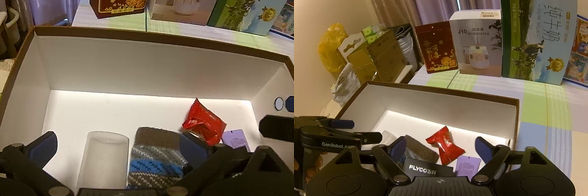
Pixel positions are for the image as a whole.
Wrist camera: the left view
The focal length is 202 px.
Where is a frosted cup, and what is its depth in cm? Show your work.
Location: (104, 162)
Edge pixels: (81, 160), (127, 164)
Size in the image = sqrt((127 - 81)^2 + (164 - 160)^2) = 46 px
Actual size: about 5.3 cm
Distance = focal length * actual size / size in the image = 202 * 5.3 / 46 = 23.3 cm
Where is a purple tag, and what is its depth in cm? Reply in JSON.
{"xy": [236, 139], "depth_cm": 25.6}
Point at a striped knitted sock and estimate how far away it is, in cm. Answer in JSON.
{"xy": [156, 162], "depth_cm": 21.4}
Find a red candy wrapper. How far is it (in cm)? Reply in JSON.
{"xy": [204, 123], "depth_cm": 24.7}
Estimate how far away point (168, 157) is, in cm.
21.8
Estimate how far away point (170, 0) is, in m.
0.374
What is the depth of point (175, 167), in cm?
21.2
